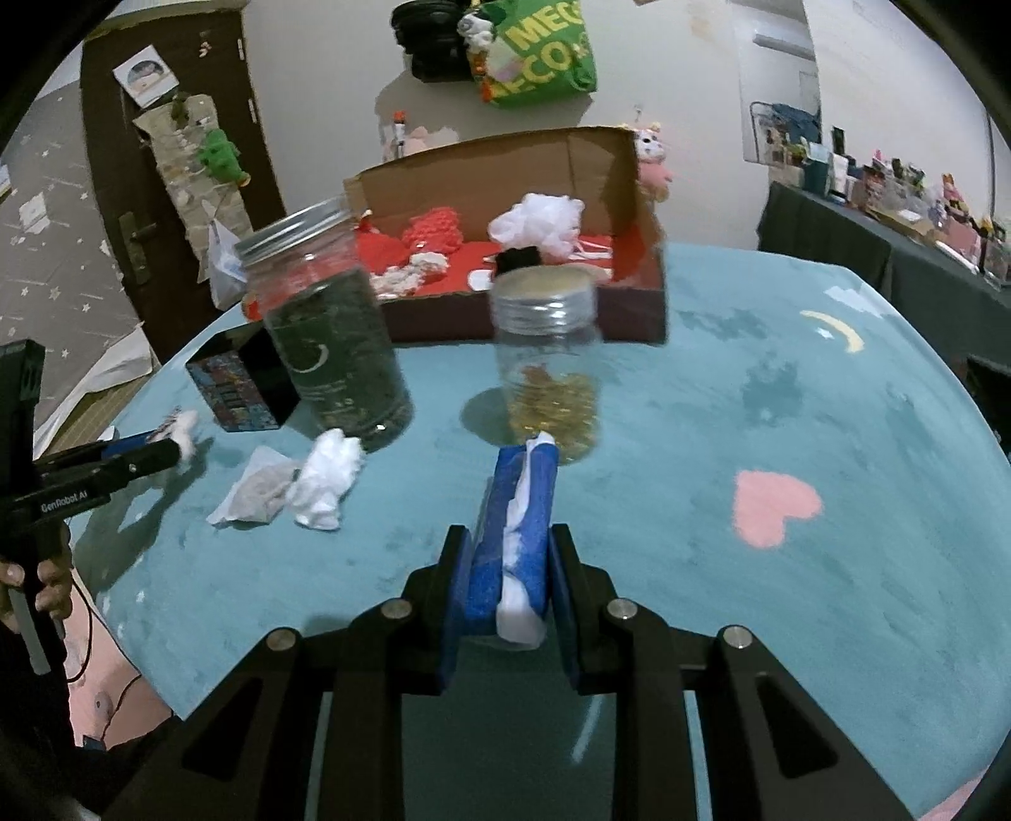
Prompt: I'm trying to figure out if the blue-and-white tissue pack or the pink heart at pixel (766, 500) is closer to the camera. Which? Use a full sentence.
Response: Between the blue-and-white tissue pack and the pink heart at pixel (766, 500), the one more in the foreground is the blue-and-white tissue pack.

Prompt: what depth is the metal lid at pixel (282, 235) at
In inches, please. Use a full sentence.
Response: The metal lid at pixel (282, 235) lies at roughly 4.7 in from the camera.

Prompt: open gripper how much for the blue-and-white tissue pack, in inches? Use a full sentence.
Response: The blue-and-white tissue pack measures 0.9 in across.

